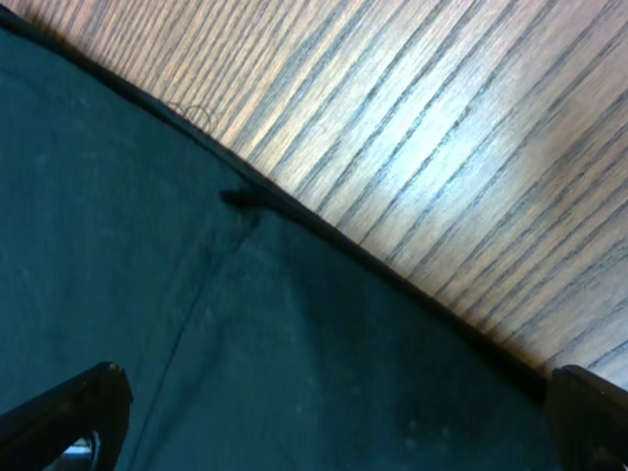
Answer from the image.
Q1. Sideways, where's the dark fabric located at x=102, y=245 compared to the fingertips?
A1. It's 10.3 centimeters left.

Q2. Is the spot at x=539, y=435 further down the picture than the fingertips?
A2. Yes.

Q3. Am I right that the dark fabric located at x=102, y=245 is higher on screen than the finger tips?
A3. Yes.

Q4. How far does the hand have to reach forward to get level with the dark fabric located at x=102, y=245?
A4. Looks like 10.1 centimeters.

